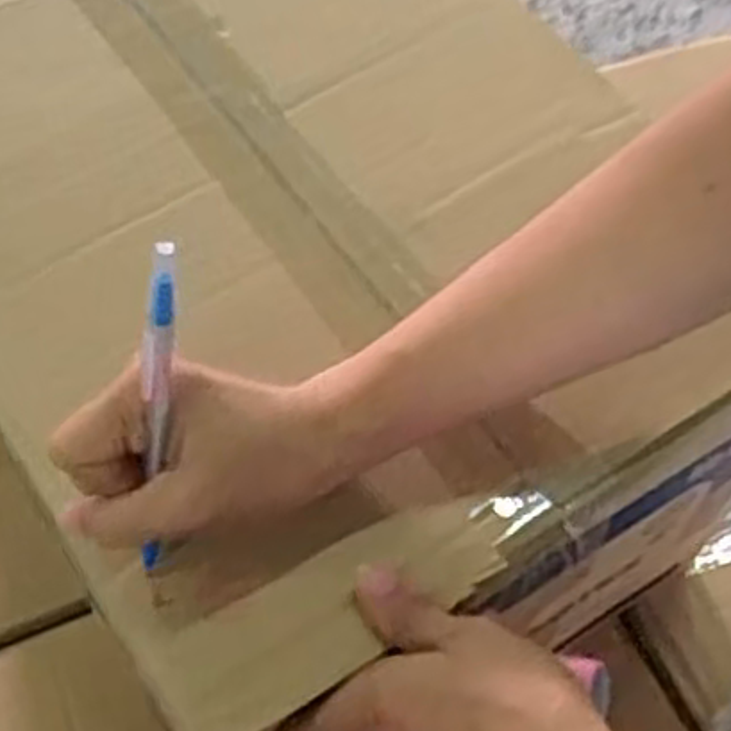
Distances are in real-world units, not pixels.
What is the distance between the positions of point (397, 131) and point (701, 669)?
422 millimetres

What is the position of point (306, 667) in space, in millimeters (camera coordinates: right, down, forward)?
(-22, 114, 436)

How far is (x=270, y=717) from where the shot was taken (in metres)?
0.42

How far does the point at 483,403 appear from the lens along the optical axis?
1.426 ft

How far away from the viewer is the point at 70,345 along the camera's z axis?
1.655ft

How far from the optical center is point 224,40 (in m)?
0.59

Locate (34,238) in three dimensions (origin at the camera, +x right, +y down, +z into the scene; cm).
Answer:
(-15.4, -5.9, 52.4)

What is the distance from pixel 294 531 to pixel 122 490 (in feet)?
0.26

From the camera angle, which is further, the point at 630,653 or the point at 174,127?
the point at 630,653

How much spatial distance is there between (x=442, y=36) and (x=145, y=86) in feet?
0.51

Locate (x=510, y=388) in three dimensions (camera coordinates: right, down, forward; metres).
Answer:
(0.053, 0.009, 0.433)

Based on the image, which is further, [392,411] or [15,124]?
[15,124]

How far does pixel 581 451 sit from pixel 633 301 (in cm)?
8.1

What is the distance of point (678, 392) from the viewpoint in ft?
1.62

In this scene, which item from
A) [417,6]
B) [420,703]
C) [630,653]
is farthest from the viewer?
[630,653]

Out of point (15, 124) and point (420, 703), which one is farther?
point (15, 124)

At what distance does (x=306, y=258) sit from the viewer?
0.53 metres

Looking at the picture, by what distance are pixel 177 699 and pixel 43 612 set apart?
364 mm

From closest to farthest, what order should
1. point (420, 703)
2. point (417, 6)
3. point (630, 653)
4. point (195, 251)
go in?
point (420, 703), point (195, 251), point (417, 6), point (630, 653)

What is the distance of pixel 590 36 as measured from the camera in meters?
2.44

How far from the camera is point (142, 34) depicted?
59.0cm

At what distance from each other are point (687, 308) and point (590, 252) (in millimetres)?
41

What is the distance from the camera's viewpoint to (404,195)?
0.55 m
